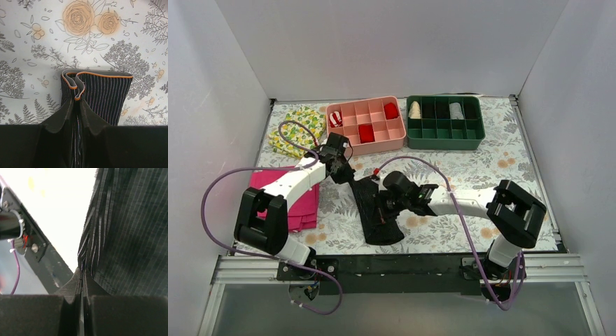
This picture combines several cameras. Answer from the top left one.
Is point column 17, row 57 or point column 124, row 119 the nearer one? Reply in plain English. The nearer one is point column 17, row 57.
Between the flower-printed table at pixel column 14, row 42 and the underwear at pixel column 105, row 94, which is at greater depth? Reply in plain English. My answer is the underwear.
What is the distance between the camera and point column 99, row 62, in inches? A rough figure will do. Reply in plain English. I'd say 8 inches.
